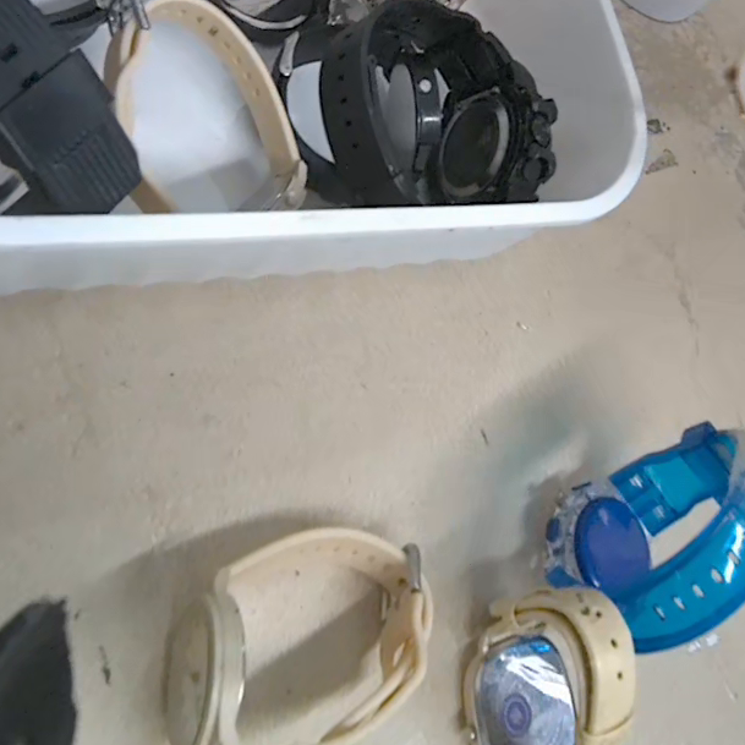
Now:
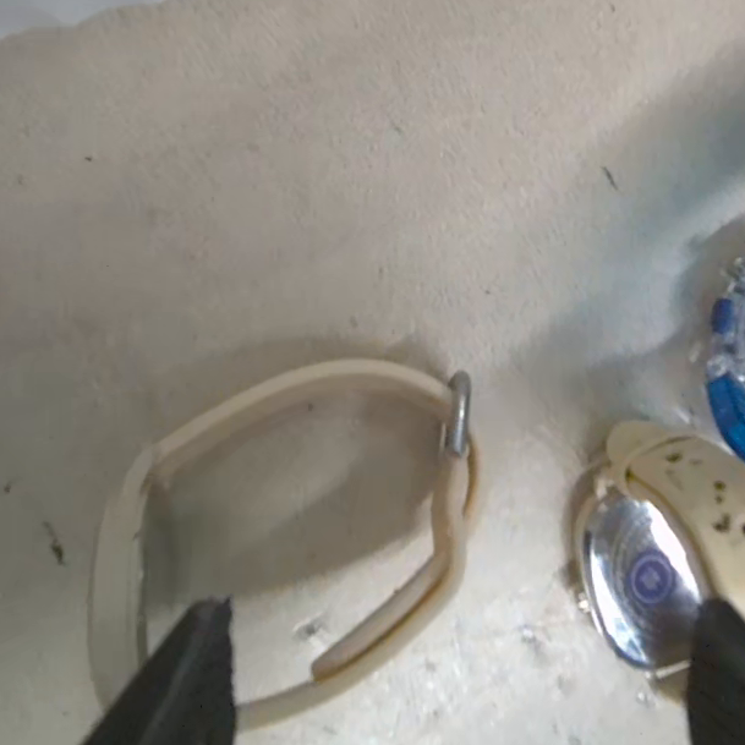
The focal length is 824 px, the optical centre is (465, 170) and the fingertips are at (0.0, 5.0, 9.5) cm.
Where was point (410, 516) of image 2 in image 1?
[359, 664]
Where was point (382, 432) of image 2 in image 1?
[342, 598]
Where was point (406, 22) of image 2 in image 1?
[372, 321]
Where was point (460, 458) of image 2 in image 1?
[419, 594]
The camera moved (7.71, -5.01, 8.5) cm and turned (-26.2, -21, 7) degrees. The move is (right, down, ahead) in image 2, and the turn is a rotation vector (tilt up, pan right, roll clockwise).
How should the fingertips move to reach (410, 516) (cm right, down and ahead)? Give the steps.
Match in image 1: (359, 664)
Lens distortion: small
Corrected for the turn = (359, 664) rotated by (26.2, 21, -7) degrees = (696, 233)
Parallax in x = 696 - 410 = 286 px
Pixels from centre = 696 - 465 = 231 px
Depth = (focal length * move right - pixels from centre * move ahead) / parallax = (824 * 7.71 - 231 * 8.5) / 286 = (6353.04 - 1963.5) / 286 = 4389.54 / 286 = 15.3 cm
Right of the camera ~ -1.0 cm
Down from the camera ~ 6.0 cm
Offset = (right, down, depth) - fingertips = (-1.0, 6.0, 15.3) - (0.0, 5.0, 9.5) = (-1.0, 1.0, 5.8) cm
Is that point where the fingertips would close? no
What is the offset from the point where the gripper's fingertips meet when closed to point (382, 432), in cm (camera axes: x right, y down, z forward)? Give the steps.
Match in image 1: (342, 598)
Lens distortion: small
Corrected for the turn = (342, 598) rotated by (26.2, 21, -7) degrees = (676, 182)
Parallax in x = 676 - 382 = 294 px
Pixels from centre = 676 - 465 = 211 px
Depth = (focal length * move right - pixels from centre * move ahead) / parallax = (824 * 7.71 - 211 * 8.5) / 294 = (6353.04 - 1793.5) / 294 = 4559.54 / 294 = 15.5 cm
Right of the camera ~ -1.6 cm
Down from the camera ~ 4.6 cm
Offset = (right, down, depth) - fingertips = (-1.6, 4.6, 15.5) - (0.0, 5.0, 9.5) = (-1.6, -0.4, 6.0) cm
Is that point where the fingertips would close? no
